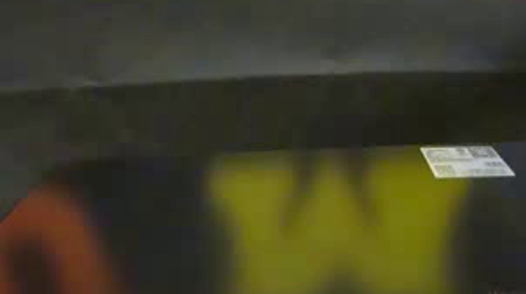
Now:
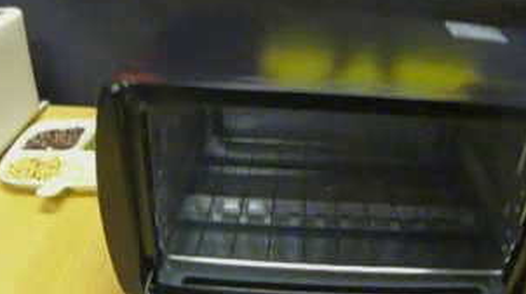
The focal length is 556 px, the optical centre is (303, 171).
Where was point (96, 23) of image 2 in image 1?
[11, 147]
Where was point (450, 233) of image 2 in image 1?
out of view
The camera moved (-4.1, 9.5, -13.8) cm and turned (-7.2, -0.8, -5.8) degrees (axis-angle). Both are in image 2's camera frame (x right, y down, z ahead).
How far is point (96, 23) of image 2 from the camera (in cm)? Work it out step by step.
Same point in image 1: (11, 147)
Lens distortion: too large to triangulate
Depth by eye ≈ 73.8 cm
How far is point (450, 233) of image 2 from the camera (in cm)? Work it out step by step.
Same point in image 1: out of view, so can't triangulate
Depth by eye ≈ 39.6 cm
